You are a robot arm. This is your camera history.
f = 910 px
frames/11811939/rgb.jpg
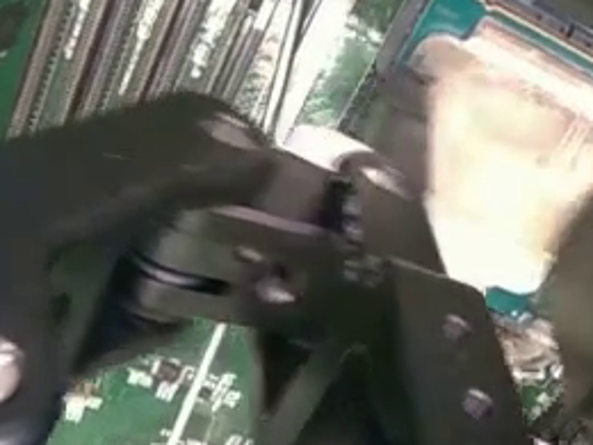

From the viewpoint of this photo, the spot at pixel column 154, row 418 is 8 inches away.
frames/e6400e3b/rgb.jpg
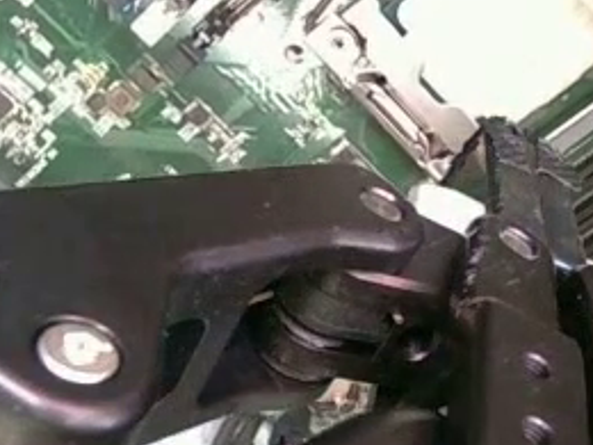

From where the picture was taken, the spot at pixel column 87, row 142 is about 10 inches away.
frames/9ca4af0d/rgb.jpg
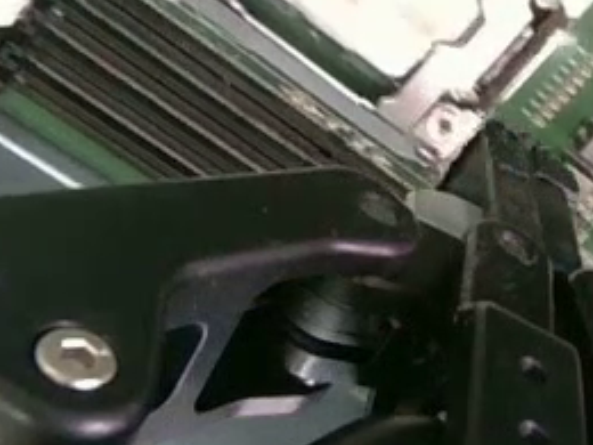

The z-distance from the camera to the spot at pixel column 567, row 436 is 3 inches.
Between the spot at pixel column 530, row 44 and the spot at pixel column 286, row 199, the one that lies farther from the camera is the spot at pixel column 530, row 44.
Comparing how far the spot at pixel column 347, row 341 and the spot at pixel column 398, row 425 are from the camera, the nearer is the spot at pixel column 398, row 425.
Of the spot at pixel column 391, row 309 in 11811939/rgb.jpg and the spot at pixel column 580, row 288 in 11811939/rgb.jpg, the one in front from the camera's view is the spot at pixel column 391, row 309 in 11811939/rgb.jpg.
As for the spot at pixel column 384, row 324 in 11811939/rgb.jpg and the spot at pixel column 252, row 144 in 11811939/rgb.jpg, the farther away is the spot at pixel column 252, row 144 in 11811939/rgb.jpg.
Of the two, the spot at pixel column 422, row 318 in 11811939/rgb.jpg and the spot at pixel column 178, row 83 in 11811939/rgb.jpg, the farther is the spot at pixel column 178, row 83 in 11811939/rgb.jpg.
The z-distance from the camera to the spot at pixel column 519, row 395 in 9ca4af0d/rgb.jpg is 3 inches.
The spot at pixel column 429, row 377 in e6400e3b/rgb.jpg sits 4 inches from the camera.
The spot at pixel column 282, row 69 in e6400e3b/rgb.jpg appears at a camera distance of 9 inches.
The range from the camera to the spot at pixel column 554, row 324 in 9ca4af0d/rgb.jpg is 5 inches.
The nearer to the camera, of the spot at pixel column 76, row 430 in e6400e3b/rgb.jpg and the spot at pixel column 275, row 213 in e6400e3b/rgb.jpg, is the spot at pixel column 76, row 430 in e6400e3b/rgb.jpg.
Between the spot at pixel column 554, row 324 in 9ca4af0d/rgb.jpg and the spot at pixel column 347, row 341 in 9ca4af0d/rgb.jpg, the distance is 1 inch.
